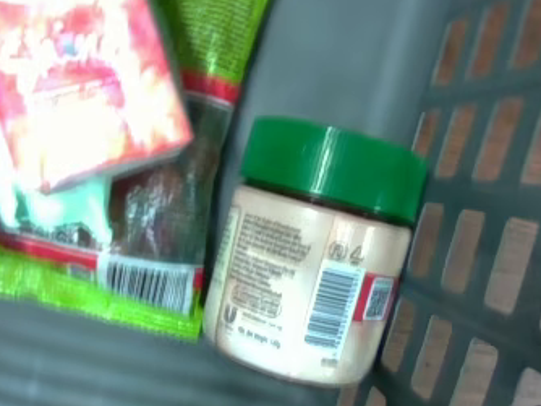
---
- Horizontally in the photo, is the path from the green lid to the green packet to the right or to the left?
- Left
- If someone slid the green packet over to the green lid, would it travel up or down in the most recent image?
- Up
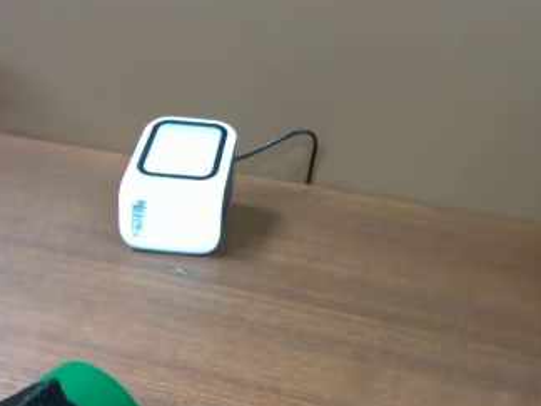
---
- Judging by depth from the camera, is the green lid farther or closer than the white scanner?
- Closer
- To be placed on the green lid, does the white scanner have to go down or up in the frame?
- Down
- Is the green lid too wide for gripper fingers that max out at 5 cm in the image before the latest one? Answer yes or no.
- No
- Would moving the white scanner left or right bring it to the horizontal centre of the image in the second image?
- Right
